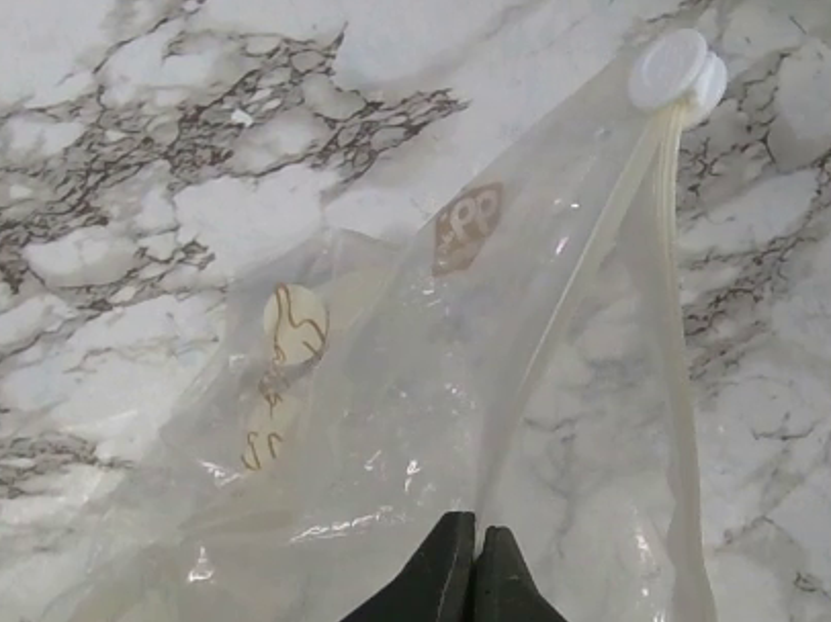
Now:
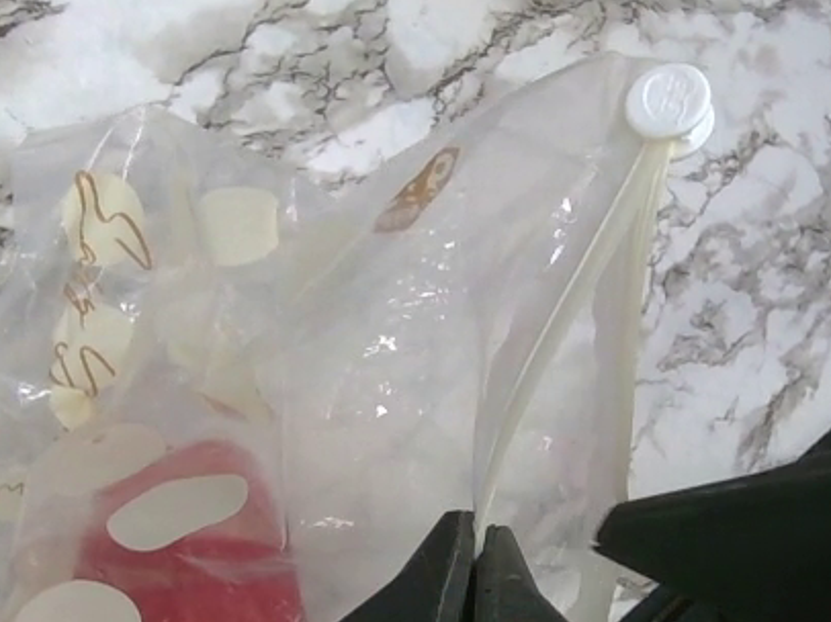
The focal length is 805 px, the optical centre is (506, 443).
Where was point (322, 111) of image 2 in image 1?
[695, 188]
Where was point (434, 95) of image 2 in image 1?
[820, 166]
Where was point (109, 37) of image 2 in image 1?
[503, 127]
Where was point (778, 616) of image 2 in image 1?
moved
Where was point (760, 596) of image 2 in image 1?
moved
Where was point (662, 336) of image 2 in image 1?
out of view
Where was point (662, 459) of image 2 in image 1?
out of view
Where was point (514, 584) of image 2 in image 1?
on the gripper
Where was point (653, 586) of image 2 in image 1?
out of view
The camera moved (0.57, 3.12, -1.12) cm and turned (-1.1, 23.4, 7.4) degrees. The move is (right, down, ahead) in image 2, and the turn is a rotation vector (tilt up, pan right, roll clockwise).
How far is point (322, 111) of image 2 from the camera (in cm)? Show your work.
Same point in image 1: (695, 188)
Lens distortion: small
With the camera's turn undone = (695, 188) rotated by (1.1, -23.4, -7.4) degrees = (327, 171)
Disparity in y = 171 - 111 = 60 px
Pixels from centre = 171 - 443 = -272 px
Depth = (focal length * move down - pixels from centre * move ahead) / disparity = (805 * 3.12 - (-272) * (-1.12)) / 60 = (2511.6 - 304.64) / 60 = 2206.96 / 60 = 36.8 cm
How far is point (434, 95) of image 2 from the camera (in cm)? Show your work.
Same point in image 1: (820, 166)
Lens distortion: small
With the camera's turn undone = (820, 166) rotated by (1.1, -23.4, -7.4) degrees = (442, 150)
Disparity in y = 150 - 95 = 55 px
Pixels from centre = 150 - 443 = -293 px
Depth = (focal length * move down - pixels from centre * move ahead) / disparity = (805 * 3.12 - (-293) * (-1.12)) / 55 = (2511.6 - 328.16) / 55 = 2183.44 / 55 = 39.7 cm
